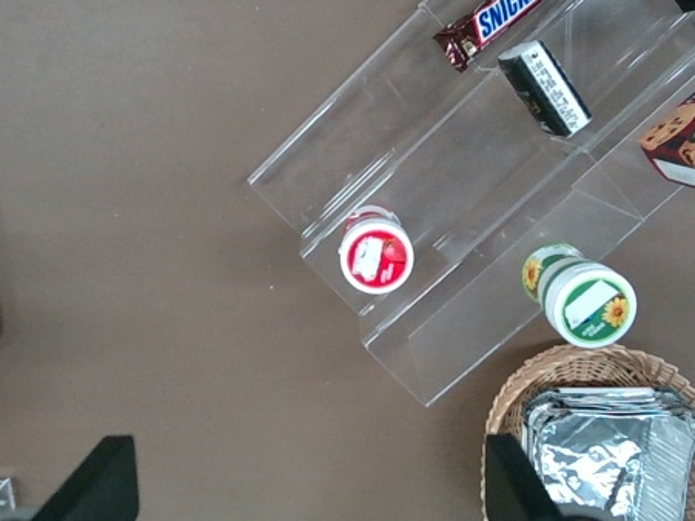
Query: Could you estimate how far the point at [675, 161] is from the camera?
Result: It's roughly 38.9 cm from the lens.
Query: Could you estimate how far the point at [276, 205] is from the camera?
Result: It's roughly 58.9 cm from the lens.
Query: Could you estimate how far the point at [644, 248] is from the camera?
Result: It's roughly 60.0 cm from the lens.
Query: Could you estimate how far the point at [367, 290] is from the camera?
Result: It's roughly 42.4 cm from the lens.
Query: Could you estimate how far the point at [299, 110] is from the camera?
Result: It's roughly 56.3 cm from the lens.
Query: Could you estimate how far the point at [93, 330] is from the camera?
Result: It's roughly 62.6 cm from the lens.
